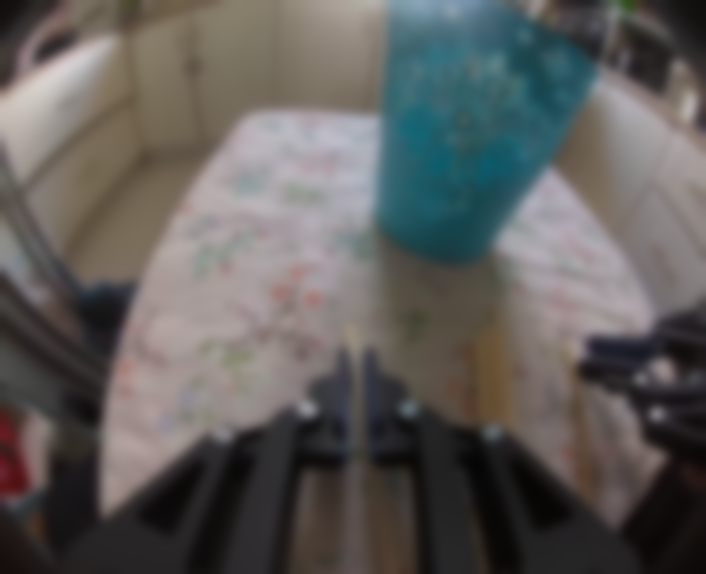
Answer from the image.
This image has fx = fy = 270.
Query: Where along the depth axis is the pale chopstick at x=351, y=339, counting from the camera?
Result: 136 mm
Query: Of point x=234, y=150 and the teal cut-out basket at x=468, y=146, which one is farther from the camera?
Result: Point x=234, y=150
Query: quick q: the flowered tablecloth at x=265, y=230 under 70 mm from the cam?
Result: No
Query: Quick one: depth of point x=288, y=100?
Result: 881 mm
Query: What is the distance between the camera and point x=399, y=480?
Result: 95 mm
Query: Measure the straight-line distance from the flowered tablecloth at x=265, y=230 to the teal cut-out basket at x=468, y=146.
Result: 135 mm
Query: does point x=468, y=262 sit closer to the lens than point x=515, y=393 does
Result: No
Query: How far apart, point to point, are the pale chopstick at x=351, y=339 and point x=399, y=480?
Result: 74 mm
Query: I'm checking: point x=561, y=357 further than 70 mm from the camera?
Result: Yes
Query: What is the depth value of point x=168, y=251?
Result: 154 mm
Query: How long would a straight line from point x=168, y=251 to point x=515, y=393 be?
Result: 234 mm
